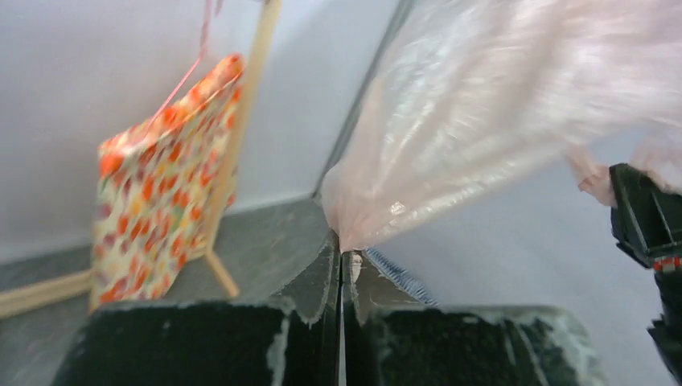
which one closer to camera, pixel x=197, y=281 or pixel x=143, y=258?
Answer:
Pixel x=143, y=258, by the look of it.
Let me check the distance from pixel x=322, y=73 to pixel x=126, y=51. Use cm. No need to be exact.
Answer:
Approximately 43 cm.
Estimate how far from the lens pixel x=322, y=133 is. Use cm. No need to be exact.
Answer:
Around 99 cm.
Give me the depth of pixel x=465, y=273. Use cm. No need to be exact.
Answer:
About 88 cm.
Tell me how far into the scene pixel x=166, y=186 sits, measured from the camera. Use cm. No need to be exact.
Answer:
It's 51 cm away.
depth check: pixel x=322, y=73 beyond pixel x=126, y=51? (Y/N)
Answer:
Y
